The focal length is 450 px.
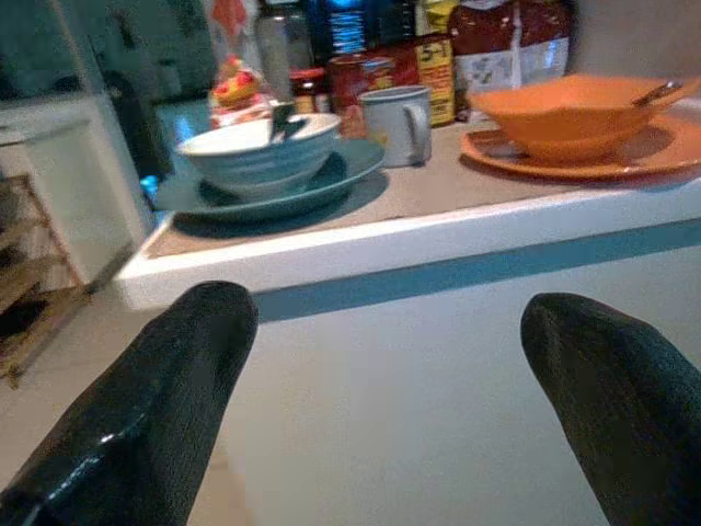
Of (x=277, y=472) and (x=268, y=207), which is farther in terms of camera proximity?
(x=277, y=472)

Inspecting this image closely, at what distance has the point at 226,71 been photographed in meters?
0.647

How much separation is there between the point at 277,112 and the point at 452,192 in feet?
0.706

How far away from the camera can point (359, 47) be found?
813 mm

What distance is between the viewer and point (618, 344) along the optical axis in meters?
0.070

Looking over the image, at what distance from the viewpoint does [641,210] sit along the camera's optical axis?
1.218 ft

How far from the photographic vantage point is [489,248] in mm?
370

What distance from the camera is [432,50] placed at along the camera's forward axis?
0.643m

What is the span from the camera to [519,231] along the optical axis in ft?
1.203

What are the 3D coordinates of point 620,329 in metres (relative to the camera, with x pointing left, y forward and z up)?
(-0.044, 0.073, -0.011)

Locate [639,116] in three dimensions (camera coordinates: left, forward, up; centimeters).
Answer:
(-24.0, 37.2, 12.3)

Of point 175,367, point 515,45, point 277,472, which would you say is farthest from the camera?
point 515,45

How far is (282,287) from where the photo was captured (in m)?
0.366

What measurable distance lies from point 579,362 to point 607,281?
39.7 centimetres

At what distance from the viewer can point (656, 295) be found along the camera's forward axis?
1.435ft

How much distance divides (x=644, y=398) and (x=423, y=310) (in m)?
0.355

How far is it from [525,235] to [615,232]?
0.095 metres

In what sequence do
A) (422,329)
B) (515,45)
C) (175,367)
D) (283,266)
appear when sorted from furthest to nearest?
(515,45), (422,329), (283,266), (175,367)

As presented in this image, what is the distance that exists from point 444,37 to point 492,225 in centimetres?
41.2

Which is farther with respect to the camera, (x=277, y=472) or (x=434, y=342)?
(x=277, y=472)

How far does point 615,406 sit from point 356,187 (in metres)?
0.410

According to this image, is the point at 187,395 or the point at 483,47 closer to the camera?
the point at 187,395

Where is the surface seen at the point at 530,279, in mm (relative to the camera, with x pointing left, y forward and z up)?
(-164, 412, -15)
